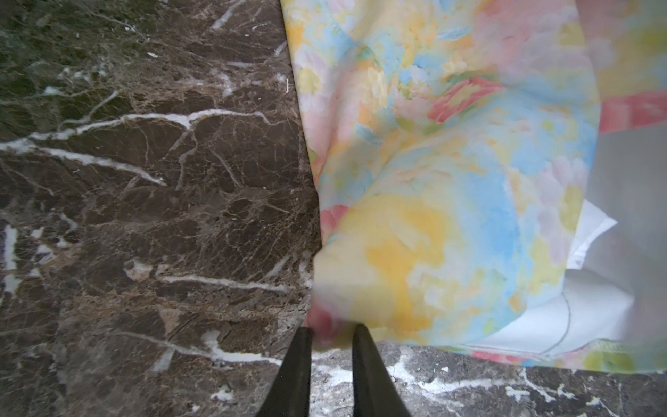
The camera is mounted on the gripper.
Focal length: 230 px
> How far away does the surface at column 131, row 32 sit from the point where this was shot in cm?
18.1 centimeters
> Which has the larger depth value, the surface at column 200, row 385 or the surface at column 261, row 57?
the surface at column 261, row 57
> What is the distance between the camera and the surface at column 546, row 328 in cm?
12.4 centimeters
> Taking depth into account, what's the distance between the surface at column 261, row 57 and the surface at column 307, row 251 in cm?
15.4 centimeters
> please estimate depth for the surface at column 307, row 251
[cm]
17.1 centimeters
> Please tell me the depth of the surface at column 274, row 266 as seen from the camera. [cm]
16.5 centimeters
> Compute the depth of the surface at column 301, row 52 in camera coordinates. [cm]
18.8 centimeters
